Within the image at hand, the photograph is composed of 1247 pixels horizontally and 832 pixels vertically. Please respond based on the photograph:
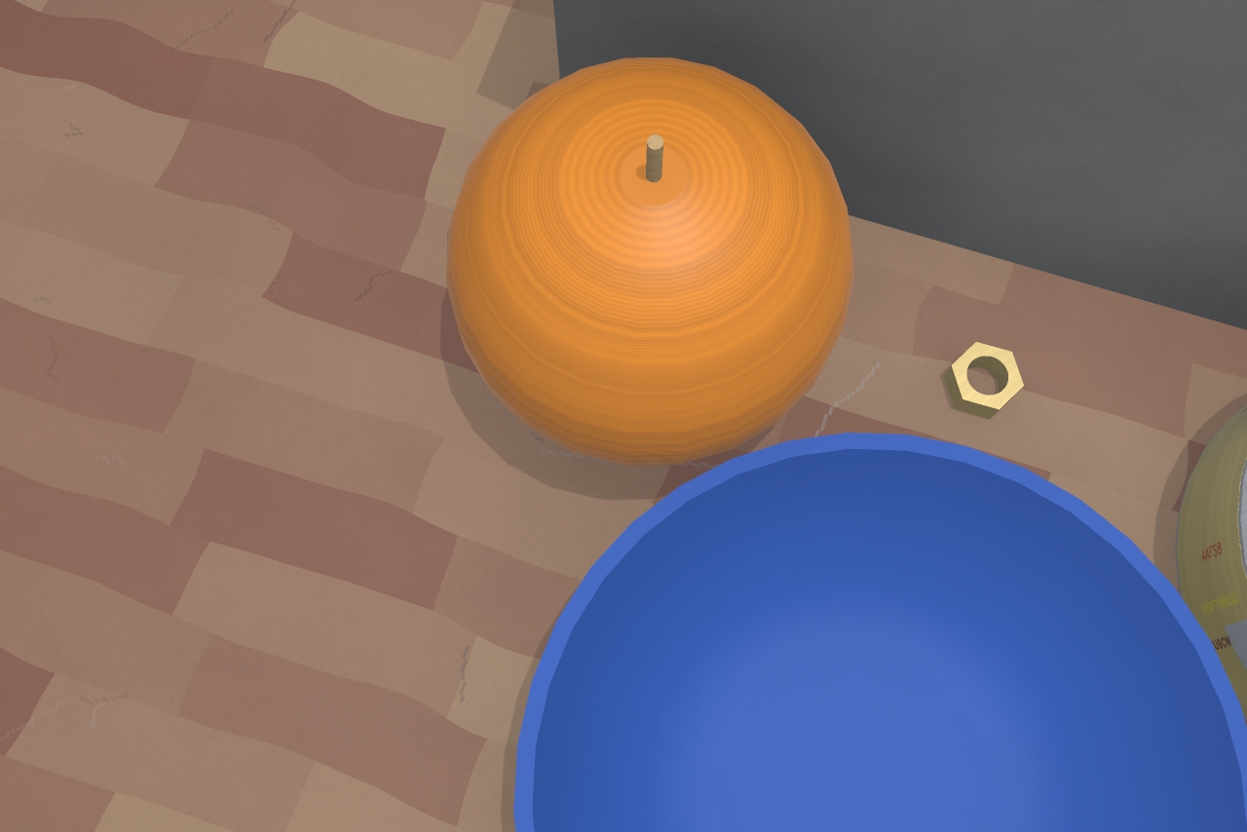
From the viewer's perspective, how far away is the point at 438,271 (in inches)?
10.44

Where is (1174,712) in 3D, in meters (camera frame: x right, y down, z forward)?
(0.095, 0.051, 0.215)

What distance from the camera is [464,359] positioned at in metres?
0.259

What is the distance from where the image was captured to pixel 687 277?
0.194 m

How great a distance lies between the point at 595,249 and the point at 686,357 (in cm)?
2.2

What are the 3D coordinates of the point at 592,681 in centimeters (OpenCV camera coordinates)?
(-0.5, 4.6, 21.9)

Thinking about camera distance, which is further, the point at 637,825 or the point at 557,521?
the point at 557,521

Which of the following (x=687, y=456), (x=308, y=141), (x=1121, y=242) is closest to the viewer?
(x=687, y=456)

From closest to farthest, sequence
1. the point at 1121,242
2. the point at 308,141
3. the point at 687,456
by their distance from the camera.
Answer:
the point at 687,456 → the point at 1121,242 → the point at 308,141

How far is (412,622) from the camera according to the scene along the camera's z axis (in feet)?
0.796

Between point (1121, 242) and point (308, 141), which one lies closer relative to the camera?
point (1121, 242)

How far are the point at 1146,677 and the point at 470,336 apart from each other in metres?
0.132

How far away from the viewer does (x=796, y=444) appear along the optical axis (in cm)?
22.1

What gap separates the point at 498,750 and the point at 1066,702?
0.345 ft

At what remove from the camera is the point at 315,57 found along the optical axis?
281mm

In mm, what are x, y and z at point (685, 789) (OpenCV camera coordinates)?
(11, 68, 229)

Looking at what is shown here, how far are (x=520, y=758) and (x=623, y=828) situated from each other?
2.8cm

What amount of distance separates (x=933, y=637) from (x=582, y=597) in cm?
7.1

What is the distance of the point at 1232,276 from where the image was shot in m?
0.244

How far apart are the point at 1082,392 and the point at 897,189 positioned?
2.23 inches

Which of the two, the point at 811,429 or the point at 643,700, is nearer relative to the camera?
the point at 643,700

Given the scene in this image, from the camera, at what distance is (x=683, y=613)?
9.06 inches

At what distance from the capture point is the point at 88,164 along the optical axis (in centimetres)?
27.3
